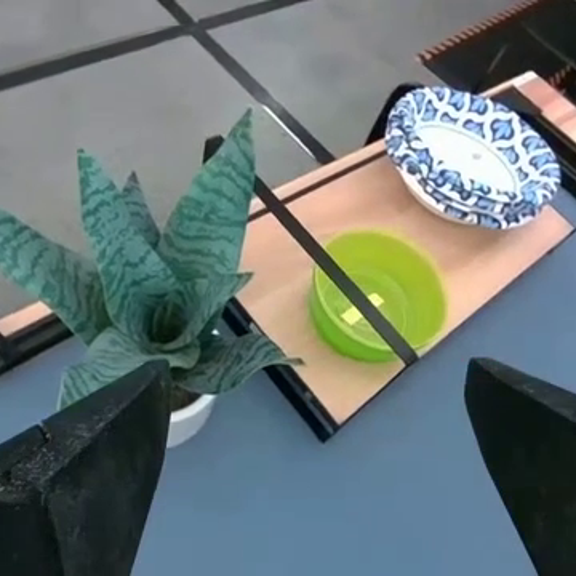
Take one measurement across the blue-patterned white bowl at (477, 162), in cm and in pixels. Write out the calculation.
True span ≈ 21.1 cm
Edge pixels: (406, 94), (530, 219)
Apparent span = √((530 − 406)² + (219 − 94)²) = 176 px
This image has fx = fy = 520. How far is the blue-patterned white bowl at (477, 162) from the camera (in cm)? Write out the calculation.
Distance from the camera = focal length × true span / apparent span = 520 × 21.1 / 176 = 62.3 cm
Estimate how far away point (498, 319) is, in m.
0.591
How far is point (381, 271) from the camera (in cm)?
50.5
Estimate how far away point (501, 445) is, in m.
0.093
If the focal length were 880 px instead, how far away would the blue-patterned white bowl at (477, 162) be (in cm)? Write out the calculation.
Distance from the camera = focal length × true span / apparent span = 880 × 21.1 / 176 = 105.5 cm
